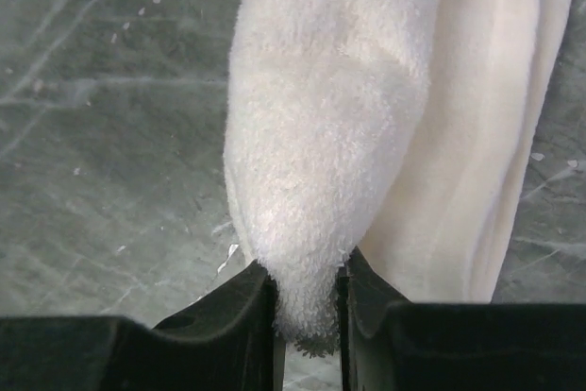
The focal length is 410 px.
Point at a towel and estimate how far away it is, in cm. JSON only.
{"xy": [393, 63], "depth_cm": 14.5}
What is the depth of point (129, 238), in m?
0.21
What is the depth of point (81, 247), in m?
0.22
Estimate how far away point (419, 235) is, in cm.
16.9
